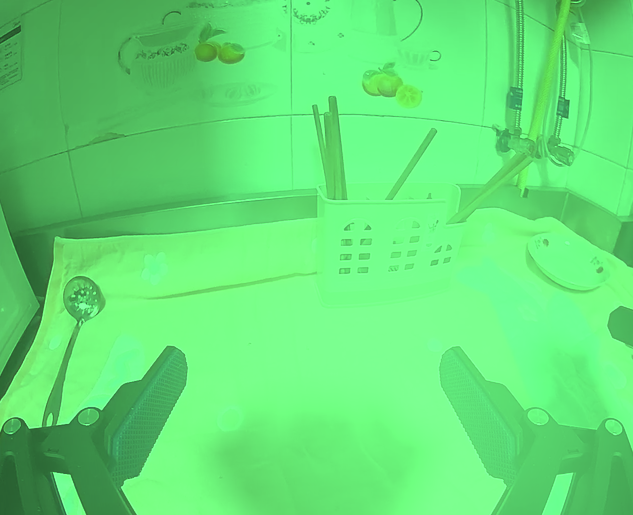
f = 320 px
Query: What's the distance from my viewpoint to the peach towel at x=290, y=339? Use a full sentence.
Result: Relative to the camera, the peach towel at x=290, y=339 sits at a depth of 34.5 cm.
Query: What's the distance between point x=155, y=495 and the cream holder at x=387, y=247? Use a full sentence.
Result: Going straight from point x=155, y=495 to the cream holder at x=387, y=247 covers 34.9 cm.
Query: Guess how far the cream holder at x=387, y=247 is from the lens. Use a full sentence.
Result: From where the picture was taken, the cream holder at x=387, y=247 is about 36.5 cm away.
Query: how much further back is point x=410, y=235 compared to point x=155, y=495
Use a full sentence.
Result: Measured from the camera, point x=410, y=235 sits behind point x=155, y=495 by 18.7 cm.
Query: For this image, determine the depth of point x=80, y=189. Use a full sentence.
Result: The photo places point x=80, y=189 at a depth of 36.0 cm.
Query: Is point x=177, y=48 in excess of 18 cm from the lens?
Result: yes
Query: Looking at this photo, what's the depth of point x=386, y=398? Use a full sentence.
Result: Point x=386, y=398 sits 27.4 cm from the camera.
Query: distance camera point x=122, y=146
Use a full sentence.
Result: The camera sees point x=122, y=146 at a depth of 35.3 cm.
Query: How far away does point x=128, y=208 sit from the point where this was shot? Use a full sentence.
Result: From the lens, point x=128, y=208 is about 39.6 cm away.
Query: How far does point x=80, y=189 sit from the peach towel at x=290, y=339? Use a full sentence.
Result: The Euclidean distance from the peach towel at x=290, y=339 to point x=80, y=189 measures 37.2 cm.
